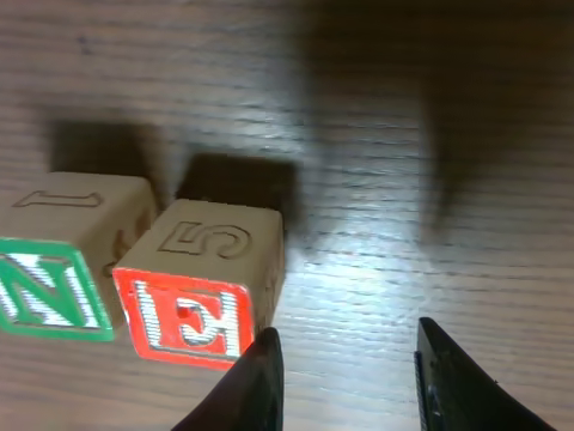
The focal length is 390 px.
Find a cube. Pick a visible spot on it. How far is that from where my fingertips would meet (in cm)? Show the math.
Where the fingertips would meet: at (337, 356), depth ≈ 9.5 cm
Cube: at (43, 247), depth ≈ 8.0 cm
Ahead = object depth - fingertip depth = 8.0 - 9.5 = -1.5 cm
Right of the fingertips ≈ -6.1 cm
Down from the fingertips ≈ -2.8 cm
Straight-line distance = √(ahead² + right² + down²) = √((-1.5)² + (-6.1)² + (-2.8)²) = 6.9 cm
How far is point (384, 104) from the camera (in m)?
0.088
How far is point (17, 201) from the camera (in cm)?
9.1
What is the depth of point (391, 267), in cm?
11.2
